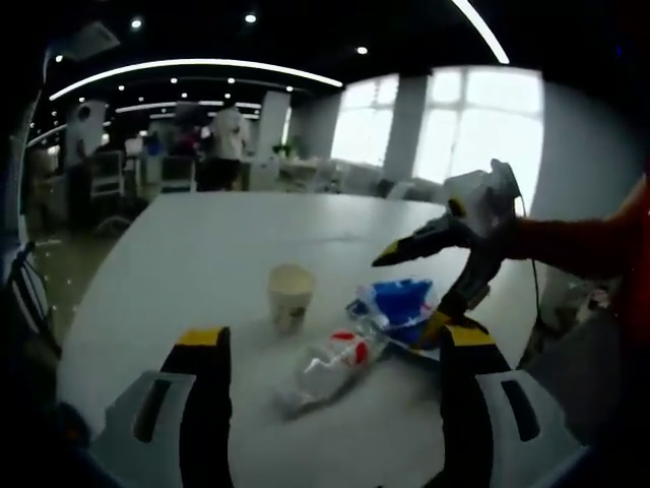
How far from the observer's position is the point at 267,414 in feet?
0.531

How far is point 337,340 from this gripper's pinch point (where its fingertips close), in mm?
117

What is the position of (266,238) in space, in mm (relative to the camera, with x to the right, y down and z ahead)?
(-182, 0, 567)

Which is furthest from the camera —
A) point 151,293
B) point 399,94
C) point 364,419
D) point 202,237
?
point 399,94

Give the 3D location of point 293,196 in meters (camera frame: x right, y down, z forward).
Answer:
(-0.209, -0.213, 1.079)

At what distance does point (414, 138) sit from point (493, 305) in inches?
116.71

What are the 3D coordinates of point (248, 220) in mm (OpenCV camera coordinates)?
(-282, -60, 672)

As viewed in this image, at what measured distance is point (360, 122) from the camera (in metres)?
3.794

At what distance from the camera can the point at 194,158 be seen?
6.011 ft

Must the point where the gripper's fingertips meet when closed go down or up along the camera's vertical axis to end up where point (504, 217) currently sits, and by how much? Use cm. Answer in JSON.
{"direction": "up", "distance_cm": 7.0}

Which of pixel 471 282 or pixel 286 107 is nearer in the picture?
pixel 471 282

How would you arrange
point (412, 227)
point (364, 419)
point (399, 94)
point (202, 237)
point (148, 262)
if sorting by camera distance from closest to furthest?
point (364, 419) → point (148, 262) → point (202, 237) → point (412, 227) → point (399, 94)

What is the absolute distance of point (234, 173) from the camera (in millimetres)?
2392

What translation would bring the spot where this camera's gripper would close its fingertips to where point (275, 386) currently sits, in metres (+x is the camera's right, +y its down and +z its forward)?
(-0.064, 0.119, 0.073)

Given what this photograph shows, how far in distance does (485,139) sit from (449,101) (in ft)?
2.569

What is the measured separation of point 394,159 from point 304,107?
4.023m

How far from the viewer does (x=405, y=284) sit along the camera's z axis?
0.403 metres

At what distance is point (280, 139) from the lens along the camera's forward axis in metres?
5.337

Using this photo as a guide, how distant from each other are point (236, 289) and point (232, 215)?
0.420 metres

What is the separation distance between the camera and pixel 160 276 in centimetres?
31.5

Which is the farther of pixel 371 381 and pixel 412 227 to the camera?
pixel 412 227

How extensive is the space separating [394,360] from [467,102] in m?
2.996

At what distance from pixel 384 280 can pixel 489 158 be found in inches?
95.14

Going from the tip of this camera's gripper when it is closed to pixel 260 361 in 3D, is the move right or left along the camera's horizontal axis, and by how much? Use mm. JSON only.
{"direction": "left", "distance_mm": 89}

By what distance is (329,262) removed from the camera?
19.76 inches

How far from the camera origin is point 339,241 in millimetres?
630

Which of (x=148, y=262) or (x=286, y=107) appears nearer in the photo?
(x=148, y=262)
